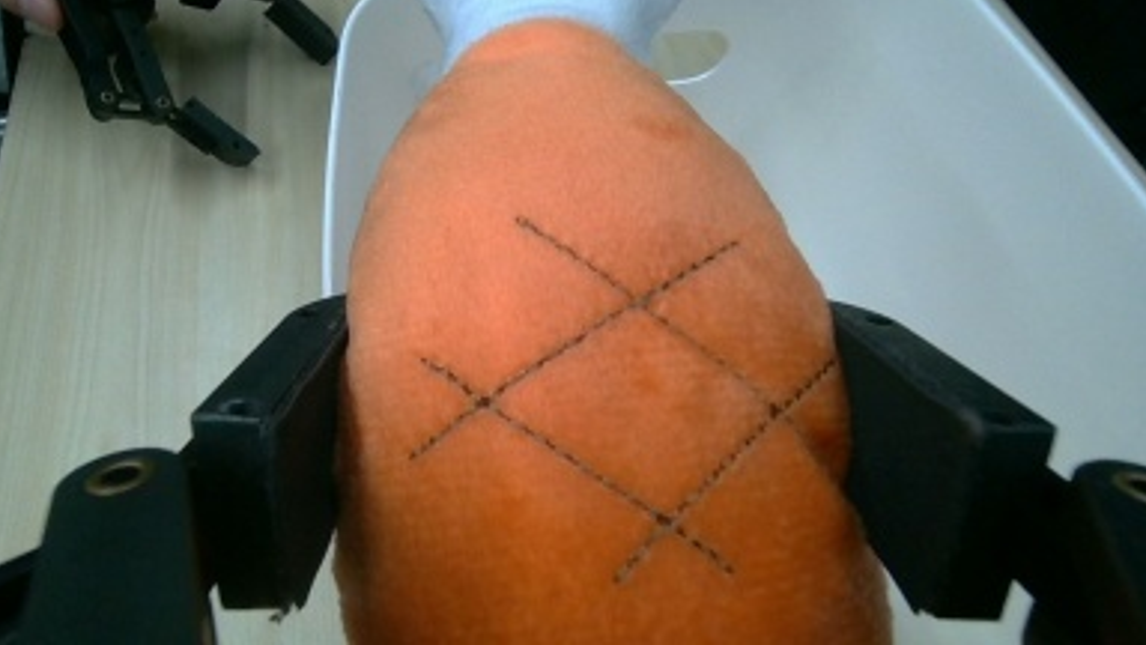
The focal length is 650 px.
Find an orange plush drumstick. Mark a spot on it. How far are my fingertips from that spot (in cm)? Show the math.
Where the fingertips would meet: pixel (569, 324), depth ~ 11.2 cm
Orange plush drumstick: pixel (589, 422), depth ~ 6.9 cm
Forward = object depth - fingertip depth = 6.9 - 11.2 = -4.3 cm
Right of the fingertips ~ -0.1 cm
Down from the fingertips ~ 0.8 cm
Total distance = sqrt(forward**2 + right**2 + down**2) = sqrt((-4.3)**2 + (-0.1)**2 + 0.8**2) = 4.4 cm
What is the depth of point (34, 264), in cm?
31.4
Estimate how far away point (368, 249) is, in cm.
8.6
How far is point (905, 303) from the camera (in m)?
0.245
